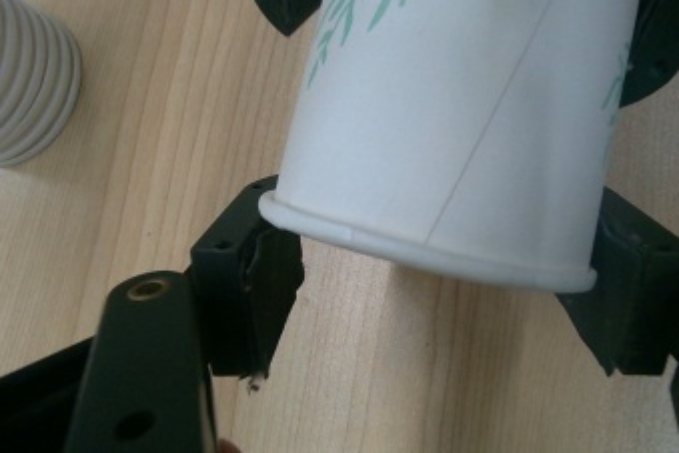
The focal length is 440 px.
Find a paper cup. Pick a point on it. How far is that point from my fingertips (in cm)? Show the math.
Where the fingertips would meet: at (433, 241), depth ≈ 11.4 cm
Paper cup: at (441, 177), depth ≈ 6.1 cm
Forward = object depth - fingertip depth = 6.1 - 11.4 = -5.3 cm
Right of the fingertips ≈ -0.3 cm
Down from the fingertips ≈ -1.2 cm
Total distance = √(forward² + right² + down²) = √((-5.3)² + (-0.3)² + (-1.2)²) = 5.4 cm
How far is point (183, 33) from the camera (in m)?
0.180
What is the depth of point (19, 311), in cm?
17.7
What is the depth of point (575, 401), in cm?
12.3
